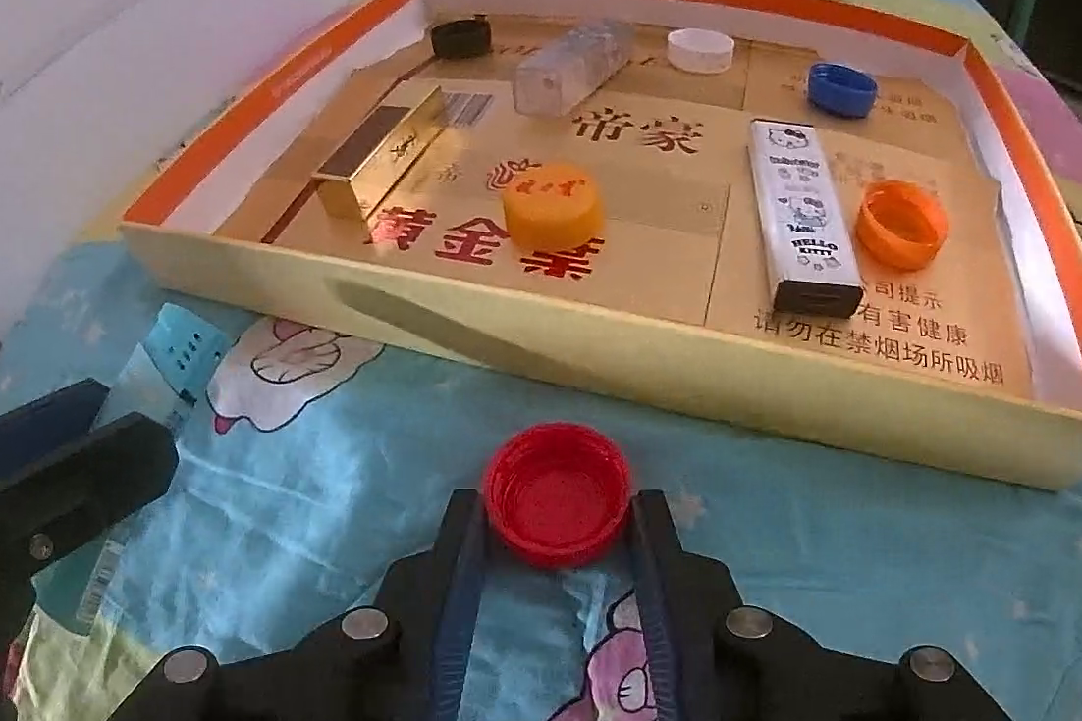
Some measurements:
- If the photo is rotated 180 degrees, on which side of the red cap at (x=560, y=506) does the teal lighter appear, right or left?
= right
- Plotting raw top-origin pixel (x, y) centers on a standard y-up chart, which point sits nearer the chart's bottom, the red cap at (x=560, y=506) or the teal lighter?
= the teal lighter
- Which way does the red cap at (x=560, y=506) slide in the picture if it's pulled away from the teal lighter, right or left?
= right
